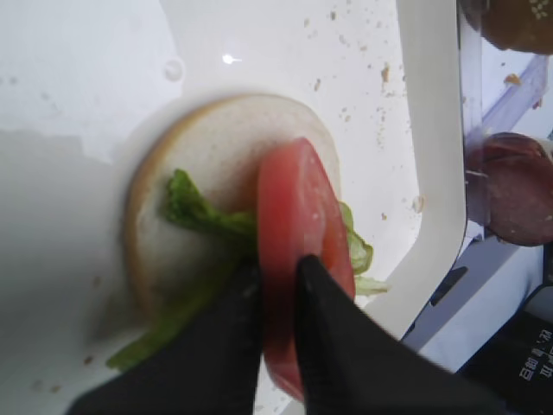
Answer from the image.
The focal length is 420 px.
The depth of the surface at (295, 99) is 16.4 cm.
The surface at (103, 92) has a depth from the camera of 11.4 cm.
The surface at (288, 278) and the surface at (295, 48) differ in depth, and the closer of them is the surface at (288, 278).
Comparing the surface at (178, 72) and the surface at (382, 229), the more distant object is the surface at (382, 229).
